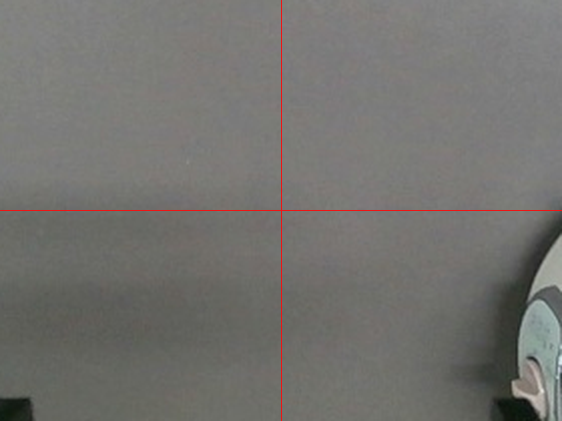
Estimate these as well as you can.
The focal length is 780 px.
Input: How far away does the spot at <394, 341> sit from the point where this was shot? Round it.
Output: ~60 centimetres
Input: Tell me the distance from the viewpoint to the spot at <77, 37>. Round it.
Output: ~54 centimetres
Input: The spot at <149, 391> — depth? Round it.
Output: ~62 centimetres
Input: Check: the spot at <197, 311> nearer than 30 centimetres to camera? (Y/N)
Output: N
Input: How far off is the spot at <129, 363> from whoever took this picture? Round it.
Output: ~61 centimetres
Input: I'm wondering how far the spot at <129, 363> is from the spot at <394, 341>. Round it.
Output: ~20 centimetres
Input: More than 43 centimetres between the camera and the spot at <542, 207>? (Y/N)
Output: Y
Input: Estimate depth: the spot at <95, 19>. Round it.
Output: ~54 centimetres
